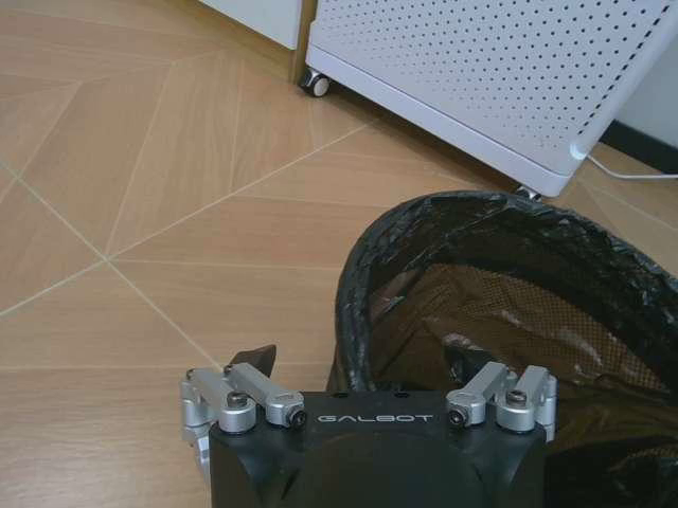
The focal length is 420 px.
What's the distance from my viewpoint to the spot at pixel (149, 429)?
It's roughly 38.9 centimeters from the lens.
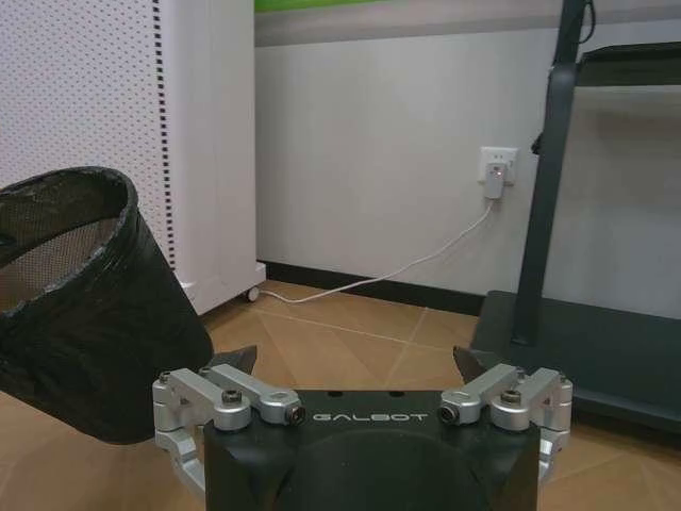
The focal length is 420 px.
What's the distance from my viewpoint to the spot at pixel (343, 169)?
It's roughly 115.7 centimeters from the lens.
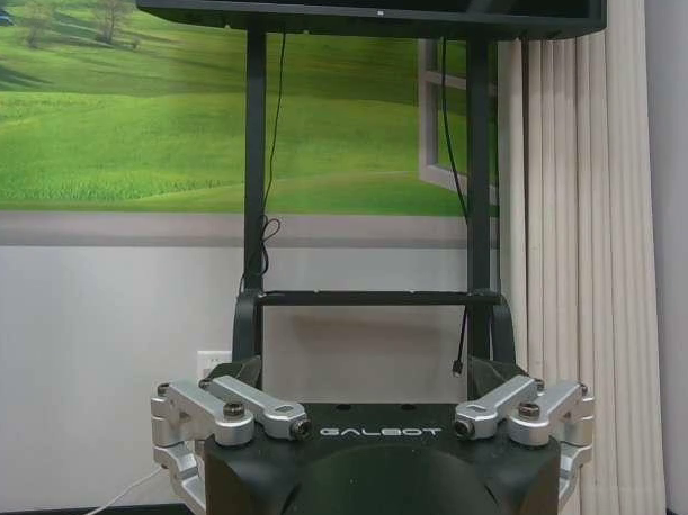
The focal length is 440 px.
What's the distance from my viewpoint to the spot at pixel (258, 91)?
It's roughly 98.8 centimeters from the lens.
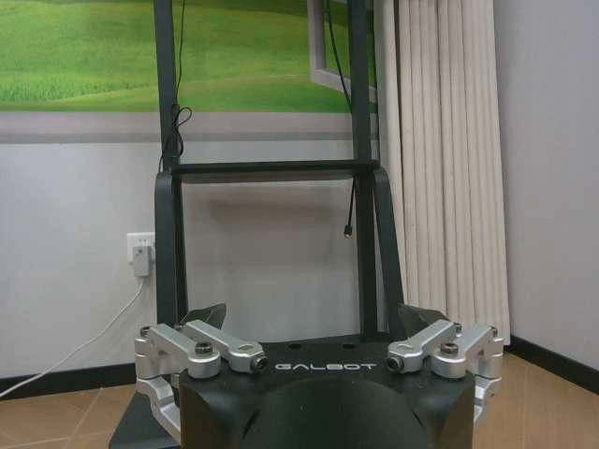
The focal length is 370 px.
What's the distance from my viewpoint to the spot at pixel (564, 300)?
It's roughly 96.1 centimeters from the lens.
